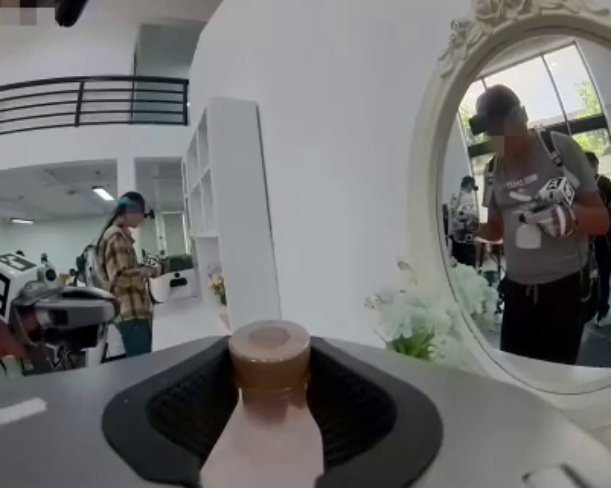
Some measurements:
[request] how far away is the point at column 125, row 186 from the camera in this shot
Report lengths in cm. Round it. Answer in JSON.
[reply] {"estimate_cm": 216}
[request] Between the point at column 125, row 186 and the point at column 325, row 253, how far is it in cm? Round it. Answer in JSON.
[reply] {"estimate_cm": 266}
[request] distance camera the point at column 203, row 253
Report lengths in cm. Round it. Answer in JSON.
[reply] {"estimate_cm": 144}
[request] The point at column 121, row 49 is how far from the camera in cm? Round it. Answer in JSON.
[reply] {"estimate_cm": 208}
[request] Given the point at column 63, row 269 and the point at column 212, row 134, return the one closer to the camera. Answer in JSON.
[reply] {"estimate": "point at column 212, row 134"}
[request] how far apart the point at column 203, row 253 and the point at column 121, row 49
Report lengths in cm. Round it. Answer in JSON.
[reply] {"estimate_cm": 366}
